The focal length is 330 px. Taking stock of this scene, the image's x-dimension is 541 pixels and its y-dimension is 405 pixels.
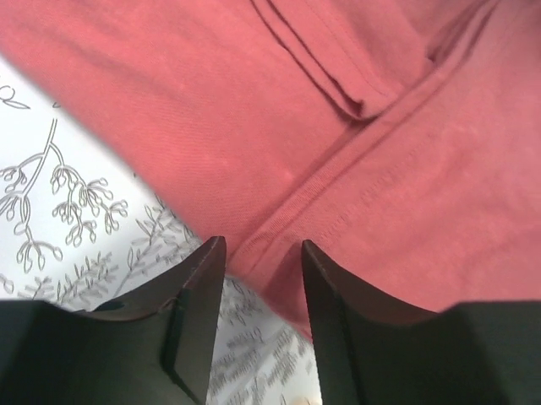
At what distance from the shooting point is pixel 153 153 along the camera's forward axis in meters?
0.149

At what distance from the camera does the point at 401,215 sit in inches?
6.39

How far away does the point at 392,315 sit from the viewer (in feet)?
0.213

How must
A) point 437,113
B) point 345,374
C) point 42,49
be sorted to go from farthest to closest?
point 437,113, point 42,49, point 345,374

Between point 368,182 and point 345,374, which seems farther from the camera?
point 368,182

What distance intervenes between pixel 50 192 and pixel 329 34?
15.1 centimetres

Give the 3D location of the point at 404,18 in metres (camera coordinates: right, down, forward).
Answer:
(0.067, -0.089, 0.156)

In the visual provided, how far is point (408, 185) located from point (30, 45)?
0.184 m

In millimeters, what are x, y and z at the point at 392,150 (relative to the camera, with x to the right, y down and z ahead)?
(63, -27, 161)

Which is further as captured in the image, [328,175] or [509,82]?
[509,82]

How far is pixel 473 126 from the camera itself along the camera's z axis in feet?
0.570

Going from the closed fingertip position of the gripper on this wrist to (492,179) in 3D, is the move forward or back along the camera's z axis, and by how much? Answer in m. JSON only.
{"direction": "forward", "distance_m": 0.023}

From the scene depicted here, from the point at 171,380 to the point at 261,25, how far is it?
0.511ft

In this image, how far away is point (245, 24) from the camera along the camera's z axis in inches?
6.20

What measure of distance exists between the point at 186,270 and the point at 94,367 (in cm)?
5.8

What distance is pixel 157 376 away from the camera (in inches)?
2.46

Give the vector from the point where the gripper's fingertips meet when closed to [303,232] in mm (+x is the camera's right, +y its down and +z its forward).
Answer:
(20, -5, 6)

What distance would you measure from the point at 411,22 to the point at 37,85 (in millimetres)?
189

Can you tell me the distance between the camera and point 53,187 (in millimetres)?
148

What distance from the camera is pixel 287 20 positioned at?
0.525 feet

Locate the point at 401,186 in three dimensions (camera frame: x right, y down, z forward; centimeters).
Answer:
(6.8, -1.0, 16.2)

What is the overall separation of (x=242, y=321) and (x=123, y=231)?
0.071m

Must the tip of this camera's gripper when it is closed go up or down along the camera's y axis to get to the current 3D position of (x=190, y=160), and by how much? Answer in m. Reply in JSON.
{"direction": "up", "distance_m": 0.038}

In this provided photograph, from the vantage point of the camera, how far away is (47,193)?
0.484 feet

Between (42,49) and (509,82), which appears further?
(509,82)

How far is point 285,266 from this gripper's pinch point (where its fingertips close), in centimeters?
1.6

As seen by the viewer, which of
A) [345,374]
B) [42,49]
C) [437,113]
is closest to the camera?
[345,374]
